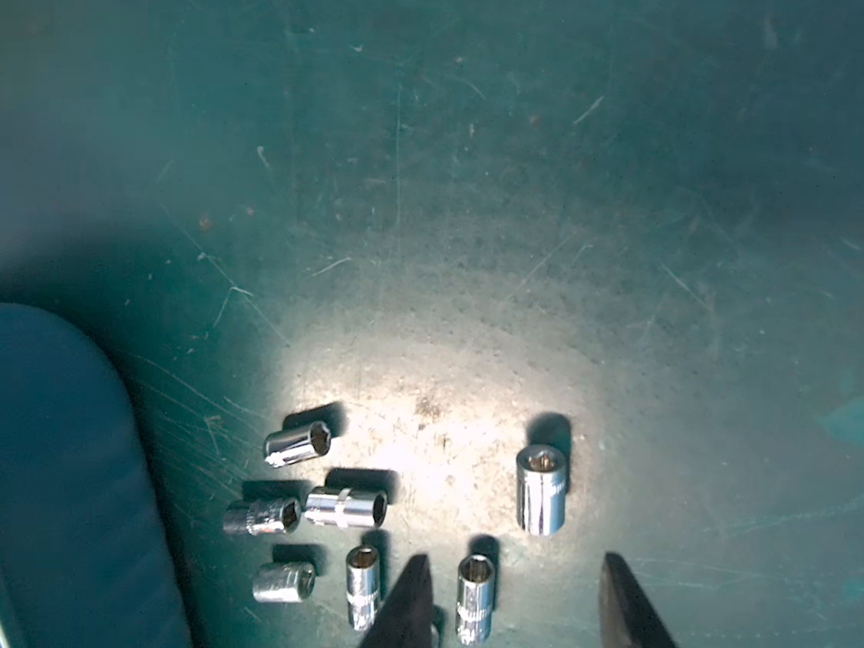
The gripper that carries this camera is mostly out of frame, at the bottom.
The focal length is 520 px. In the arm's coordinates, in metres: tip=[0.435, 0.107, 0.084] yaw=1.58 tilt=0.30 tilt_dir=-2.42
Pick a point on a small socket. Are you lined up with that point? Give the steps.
Small socket: pixel (296, 445)
Spot straight below the gripper: (548, 421)
Gap right in the picture: about -0.085 m
Gap up in the picture: about -0.012 m
Picture right, in the arm's axes = (cos(yaw), sin(yaw)) = (cos(1.58), sin(1.58)) = (-0.009, 1.000)
Picture up, in the arm's axes = (-sin(yaw), cos(yaw)) = (-1.000, -0.009)
Move = gap right * picture right + gap up * picture up = -0.085 * (-0.009, 1.000) + (-0.012) * (-1.000, -0.009) = (0.013, -0.085) m
Goal = tip + move = (0.435, 0.107) + (0.013, -0.085) = (0.448, 0.022) m
Length of the move = sqrt(0.013^2 + (-0.085)^2) = 0.086 m
Lined up (within 0.02 m)? 0.086 >= 0.02, so no
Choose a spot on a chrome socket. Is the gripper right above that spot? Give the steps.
Chrome socket: pixel (541, 464)
Spot straight below the gripper: (548, 421)
Gap right in the picture: about -0.001 m
Gap up in the picture: about -0.011 m
Picture right, in the arm's axes = (cos(yaw), sin(yaw)) = (cos(1.58), sin(1.58)) = (-0.009, 1.000)
Picture up, in the arm's axes = (-sin(yaw), cos(yaw)) = (-1.000, -0.009)
Move = gap right * picture right + gap up * picture up = -0.001 * (-0.009, 1.000) + (-0.011) * (-1.000, -0.009) = (0.011, -0.001) m
Goal = tip + move = (0.435, 0.107) + (0.011, -0.001) = (0.446, 0.106) m
Length of the move = sqrt(0.011^2 + (-0.001)^2) = 0.011 m
Lined up (within 0.02 m)? 0.011 < 0.02, so yes
